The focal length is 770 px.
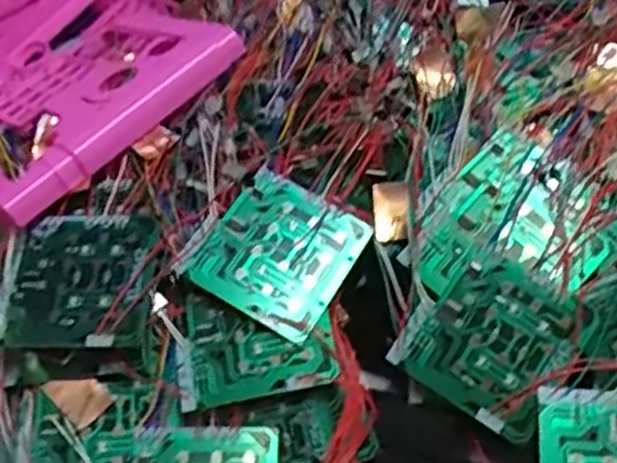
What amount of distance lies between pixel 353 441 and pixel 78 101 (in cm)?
23.8

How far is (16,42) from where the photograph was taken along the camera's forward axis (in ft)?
2.07

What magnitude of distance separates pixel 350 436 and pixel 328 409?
0.02 metres

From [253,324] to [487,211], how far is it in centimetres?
12.6

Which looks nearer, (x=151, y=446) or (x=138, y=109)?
(x=151, y=446)

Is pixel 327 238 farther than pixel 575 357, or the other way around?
pixel 327 238

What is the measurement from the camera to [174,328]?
1.241ft

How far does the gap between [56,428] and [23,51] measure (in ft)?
1.20

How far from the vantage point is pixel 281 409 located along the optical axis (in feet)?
1.20

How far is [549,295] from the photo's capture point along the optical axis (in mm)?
356

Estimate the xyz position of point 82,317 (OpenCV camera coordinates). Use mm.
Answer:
(-106, 40, 366)

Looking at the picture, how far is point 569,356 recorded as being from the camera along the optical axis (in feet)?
1.14

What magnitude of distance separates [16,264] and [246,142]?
5.13 inches

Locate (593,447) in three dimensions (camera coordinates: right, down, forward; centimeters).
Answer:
(12.5, 9.4, 33.4)

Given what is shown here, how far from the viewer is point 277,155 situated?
1.323 ft

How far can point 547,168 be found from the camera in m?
0.38

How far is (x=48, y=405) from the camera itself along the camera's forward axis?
1.224ft

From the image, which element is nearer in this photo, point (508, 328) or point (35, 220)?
point (508, 328)

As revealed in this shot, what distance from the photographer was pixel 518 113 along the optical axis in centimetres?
40.7

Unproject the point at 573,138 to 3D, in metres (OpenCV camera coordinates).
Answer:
(0.132, -0.047, 0.381)

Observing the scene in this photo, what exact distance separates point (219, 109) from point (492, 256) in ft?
0.56
